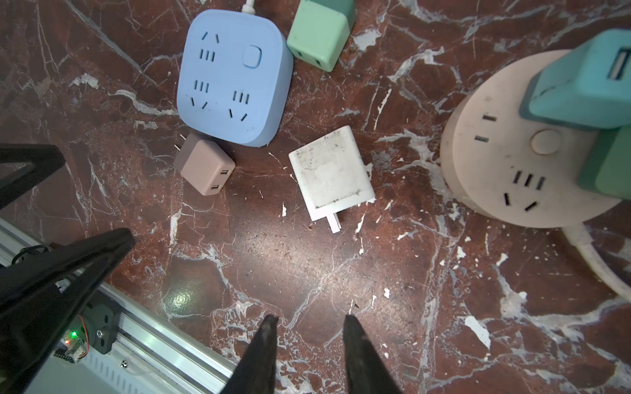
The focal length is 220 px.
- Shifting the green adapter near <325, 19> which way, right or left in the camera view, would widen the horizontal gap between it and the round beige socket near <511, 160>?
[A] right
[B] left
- [B]
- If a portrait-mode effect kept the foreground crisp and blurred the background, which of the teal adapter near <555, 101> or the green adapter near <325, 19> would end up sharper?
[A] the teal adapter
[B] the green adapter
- [A]
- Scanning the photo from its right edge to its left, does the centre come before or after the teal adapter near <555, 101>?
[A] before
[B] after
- [B]
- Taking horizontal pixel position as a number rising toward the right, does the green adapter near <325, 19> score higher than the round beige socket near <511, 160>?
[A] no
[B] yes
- [A]
